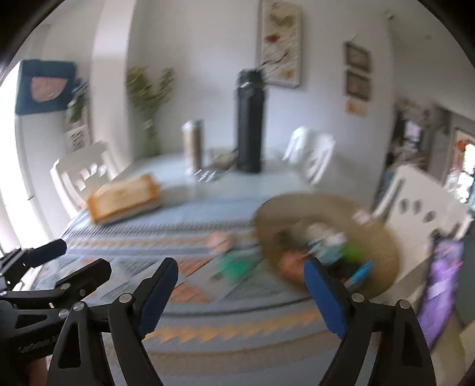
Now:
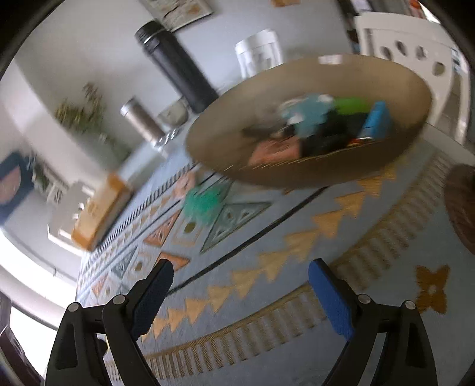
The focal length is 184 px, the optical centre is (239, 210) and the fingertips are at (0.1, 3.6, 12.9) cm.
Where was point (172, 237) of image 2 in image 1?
[199, 275]
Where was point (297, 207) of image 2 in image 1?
[296, 301]
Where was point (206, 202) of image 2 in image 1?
[236, 267]
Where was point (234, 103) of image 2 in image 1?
[287, 206]
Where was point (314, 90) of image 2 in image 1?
[339, 225]
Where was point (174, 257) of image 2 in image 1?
[198, 291]
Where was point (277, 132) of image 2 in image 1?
[302, 254]
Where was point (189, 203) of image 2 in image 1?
[220, 259]
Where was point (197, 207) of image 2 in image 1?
[228, 266]
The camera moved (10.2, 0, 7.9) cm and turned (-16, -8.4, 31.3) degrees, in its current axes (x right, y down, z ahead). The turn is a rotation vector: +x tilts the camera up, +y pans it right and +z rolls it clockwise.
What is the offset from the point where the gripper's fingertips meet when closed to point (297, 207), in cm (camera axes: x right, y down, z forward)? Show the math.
In image 1: (296, 301)
Lens distortion: too large to triangulate
Depth by eye ≈ 15.2 cm
Right of the camera ≈ 5.0 cm
Down from the camera ≈ -0.3 cm
Offset = (right, down, depth) - fingertips = (5.0, -0.3, 15.2) - (0.1, 3.6, 12.9) = (4.9, -3.9, 2.3) cm
Between the fingers? no
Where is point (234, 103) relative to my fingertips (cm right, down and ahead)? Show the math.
In image 1: (287, 206)
Lens distortion: large, but it has little effect on this depth
Corrected for the turn = (287, 206) rotated by (16, 8.4, -31.3) degrees = (295, 118)
Parallax in x = 295 - 234 = 61 px
Pixels from centre = 295 - 239 = 56 px
Depth = (focal length * move right - pixels from centre * move ahead) / parallax = (184 * 10.2 - 56 * 7.9) / 61 = (1876.8 - 442.4) / 61 = 1434.4 / 61 = 23.5 cm
Right of the camera ≈ -0.8 cm
Down from the camera ≈ -15.6 cm
Offset = (right, down, depth) - fingertips = (-0.8, -15.6, 23.5) - (0.1, 3.6, 12.9) = (-0.9, -19.2, 10.6) cm
Between the fingers? no
